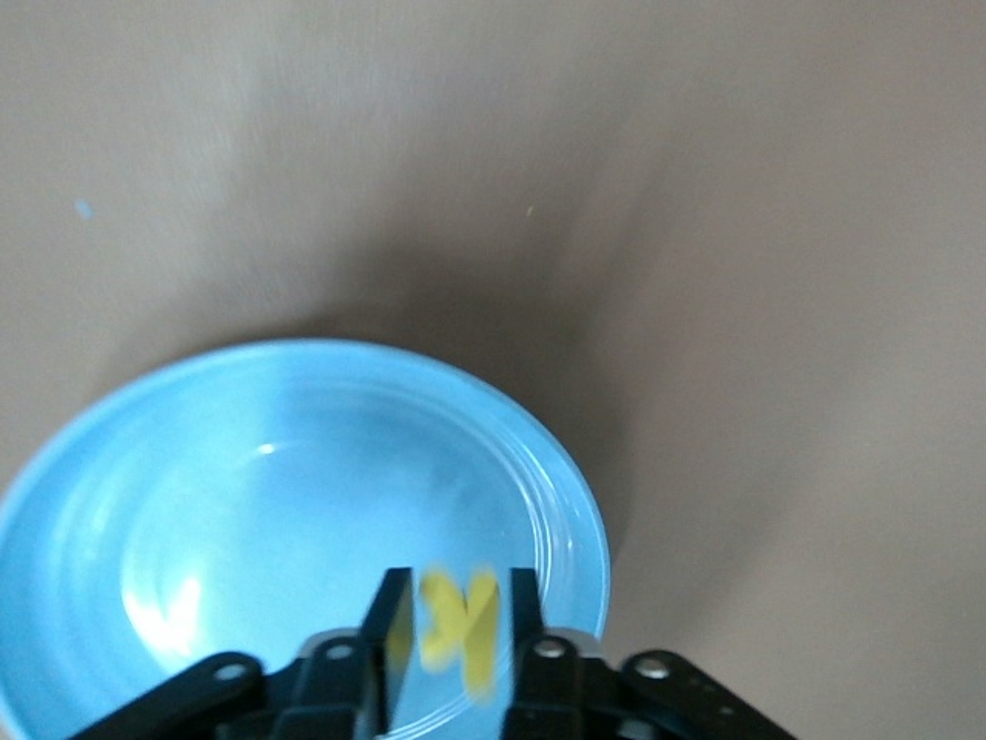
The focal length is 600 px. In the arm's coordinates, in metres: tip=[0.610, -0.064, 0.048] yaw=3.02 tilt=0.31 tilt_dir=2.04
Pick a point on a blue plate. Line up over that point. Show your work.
Blue plate: pixel (231, 504)
Where the gripper would land: (459, 595)
Offset right in the image ~ -0.070 m
Offset up in the image ~ 0.009 m
Image right, in the arm's axes = (cos(yaw), sin(yaw)) = (cos(3.02), sin(3.02)) = (-0.993, 0.121)
Image up, in the arm's axes = (-sin(yaw), cos(yaw)) = (-0.121, -0.993)
Move = offset right * image right + offset up * image up = -0.070 * (-0.993, 0.121) + 0.009 * (-0.121, -0.993) = (0.068, -0.017) m
Target = tip + move = (0.610, -0.064) + (0.068, -0.017) = (0.678, -0.081) m
Distance to move = sqrt(0.068**2 + (-0.017)**2) = 0.070 m
Lined up before moving (within 0.02 m)? 0.070 >= 0.02, so no
